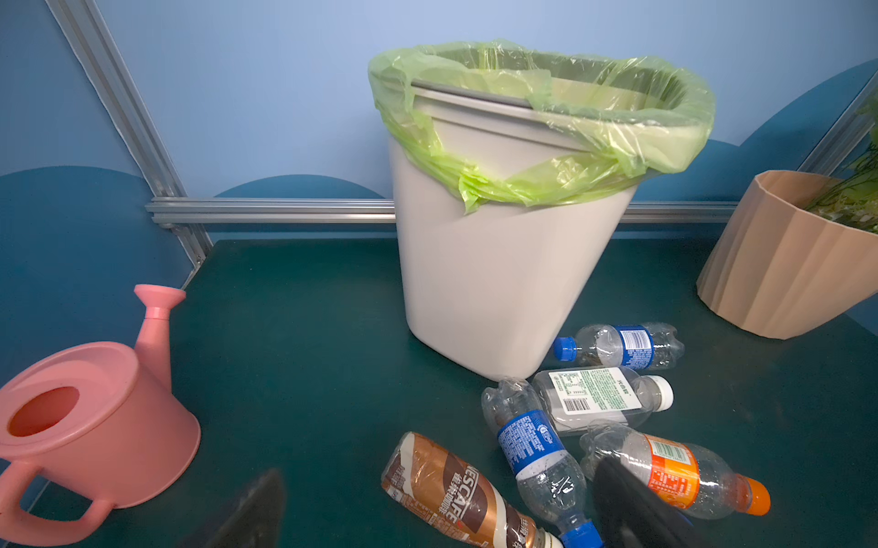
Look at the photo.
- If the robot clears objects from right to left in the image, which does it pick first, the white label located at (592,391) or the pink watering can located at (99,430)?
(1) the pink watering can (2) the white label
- 2
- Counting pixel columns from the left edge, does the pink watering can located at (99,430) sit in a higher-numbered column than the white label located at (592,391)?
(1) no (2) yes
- 1
